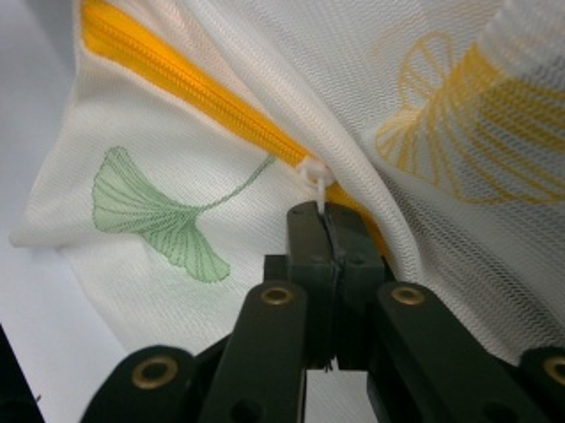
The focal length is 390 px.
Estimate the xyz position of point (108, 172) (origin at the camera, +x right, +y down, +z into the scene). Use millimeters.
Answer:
(-51, -12, 114)

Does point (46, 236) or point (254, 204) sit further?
point (46, 236)

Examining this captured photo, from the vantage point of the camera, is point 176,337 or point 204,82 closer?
point 204,82

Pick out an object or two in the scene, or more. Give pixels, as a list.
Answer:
- orange zipper (178, 75)

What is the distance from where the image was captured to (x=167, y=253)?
11.9cm

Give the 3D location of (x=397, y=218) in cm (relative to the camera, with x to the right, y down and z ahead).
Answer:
(2.5, 0.2, 8.4)

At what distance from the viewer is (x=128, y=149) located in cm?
11.2

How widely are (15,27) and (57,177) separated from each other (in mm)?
98

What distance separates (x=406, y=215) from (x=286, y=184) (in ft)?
0.10

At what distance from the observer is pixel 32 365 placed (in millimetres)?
137

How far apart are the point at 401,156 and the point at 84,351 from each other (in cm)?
12.4

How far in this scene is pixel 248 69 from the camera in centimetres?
8.6

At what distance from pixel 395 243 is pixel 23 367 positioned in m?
0.14

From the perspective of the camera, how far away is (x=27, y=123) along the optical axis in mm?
157

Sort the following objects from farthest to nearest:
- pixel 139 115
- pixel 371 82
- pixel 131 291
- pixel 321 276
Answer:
1. pixel 131 291
2. pixel 139 115
3. pixel 371 82
4. pixel 321 276

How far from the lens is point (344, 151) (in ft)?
0.28

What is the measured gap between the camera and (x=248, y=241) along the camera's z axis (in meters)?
0.11

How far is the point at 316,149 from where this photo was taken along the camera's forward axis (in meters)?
0.09
